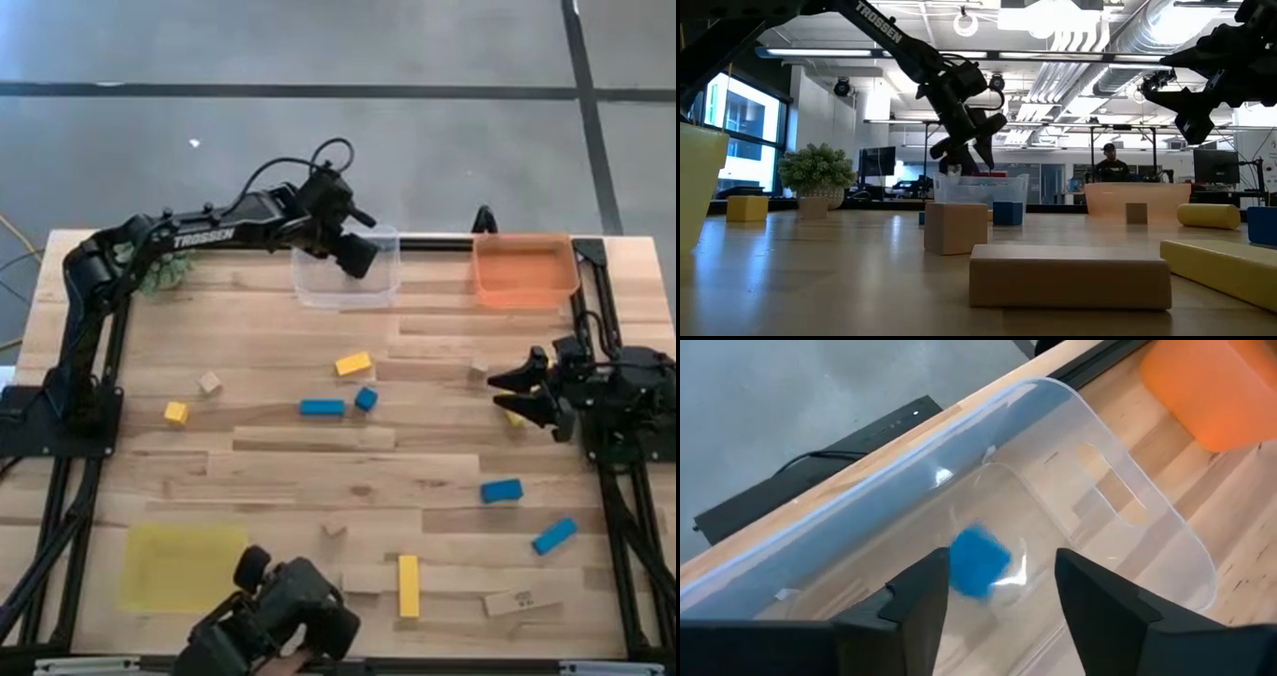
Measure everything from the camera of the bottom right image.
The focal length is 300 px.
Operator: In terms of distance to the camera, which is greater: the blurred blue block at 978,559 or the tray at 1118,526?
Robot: the tray
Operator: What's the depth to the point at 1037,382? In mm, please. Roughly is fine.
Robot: 145 mm
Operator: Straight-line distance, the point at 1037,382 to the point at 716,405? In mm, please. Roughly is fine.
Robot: 1313 mm
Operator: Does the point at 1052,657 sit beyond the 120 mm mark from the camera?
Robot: yep
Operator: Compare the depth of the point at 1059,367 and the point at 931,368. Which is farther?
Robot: the point at 931,368
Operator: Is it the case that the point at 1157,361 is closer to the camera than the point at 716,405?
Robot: yep
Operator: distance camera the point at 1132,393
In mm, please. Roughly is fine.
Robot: 265 mm
